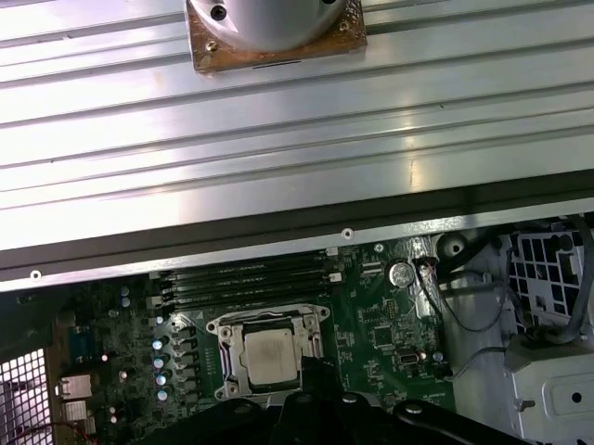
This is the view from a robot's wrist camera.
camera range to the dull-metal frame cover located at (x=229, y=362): 30 cm.
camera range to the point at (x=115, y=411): 29 cm.
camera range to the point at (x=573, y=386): 22 cm.
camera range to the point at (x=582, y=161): 33 cm.
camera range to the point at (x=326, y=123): 34 cm.
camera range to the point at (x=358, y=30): 33 cm.
